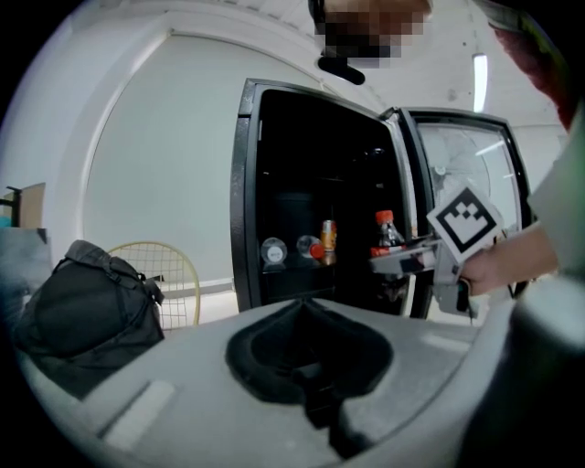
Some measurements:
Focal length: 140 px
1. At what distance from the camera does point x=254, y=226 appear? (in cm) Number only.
18.1
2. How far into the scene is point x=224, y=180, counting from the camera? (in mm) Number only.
698
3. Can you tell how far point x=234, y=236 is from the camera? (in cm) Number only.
17.5
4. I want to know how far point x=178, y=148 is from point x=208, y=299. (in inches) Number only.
32.9
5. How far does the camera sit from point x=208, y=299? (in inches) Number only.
24.0
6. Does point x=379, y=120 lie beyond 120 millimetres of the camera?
yep
